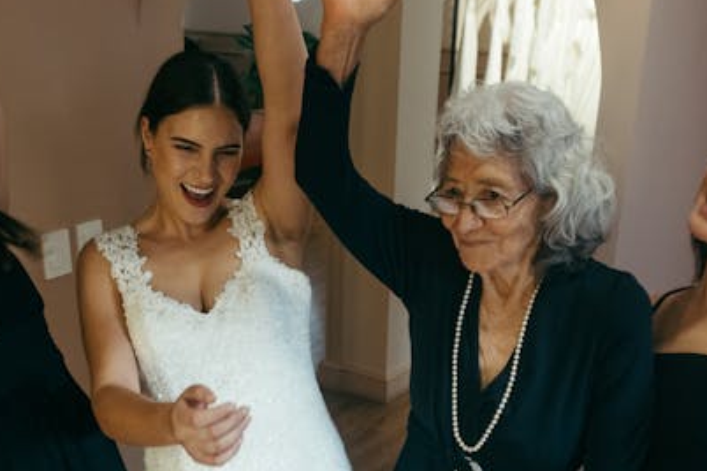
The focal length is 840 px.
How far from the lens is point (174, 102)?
137cm

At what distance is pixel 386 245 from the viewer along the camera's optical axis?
142 centimetres

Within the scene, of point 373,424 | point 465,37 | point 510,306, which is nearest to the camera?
point 510,306

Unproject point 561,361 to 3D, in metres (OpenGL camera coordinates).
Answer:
(0.30, -0.19, -1.24)

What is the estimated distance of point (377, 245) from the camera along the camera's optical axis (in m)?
1.42

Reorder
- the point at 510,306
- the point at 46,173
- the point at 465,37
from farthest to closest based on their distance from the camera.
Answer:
the point at 465,37 > the point at 46,173 > the point at 510,306

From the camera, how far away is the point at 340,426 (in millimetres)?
3660

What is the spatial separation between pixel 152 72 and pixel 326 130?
123 cm

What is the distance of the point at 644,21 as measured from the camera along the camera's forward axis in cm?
166

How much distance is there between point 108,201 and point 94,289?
38.3 inches

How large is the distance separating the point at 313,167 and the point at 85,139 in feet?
3.68

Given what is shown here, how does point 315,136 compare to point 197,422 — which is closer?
point 197,422

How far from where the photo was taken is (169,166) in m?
1.40

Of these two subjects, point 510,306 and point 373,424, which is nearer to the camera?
point 510,306

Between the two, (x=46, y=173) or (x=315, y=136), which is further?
(x=46, y=173)

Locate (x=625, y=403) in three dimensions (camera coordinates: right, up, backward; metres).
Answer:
(0.38, -0.24, -1.19)

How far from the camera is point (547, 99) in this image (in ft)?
4.06

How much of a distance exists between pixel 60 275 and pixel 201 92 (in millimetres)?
1082

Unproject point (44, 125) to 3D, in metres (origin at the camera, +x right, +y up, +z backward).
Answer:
(-0.79, 0.28, -2.13)

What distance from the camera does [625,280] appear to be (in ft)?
4.11

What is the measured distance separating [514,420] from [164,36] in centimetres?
163

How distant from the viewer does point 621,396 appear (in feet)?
3.91

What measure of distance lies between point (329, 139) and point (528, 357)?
1.47ft
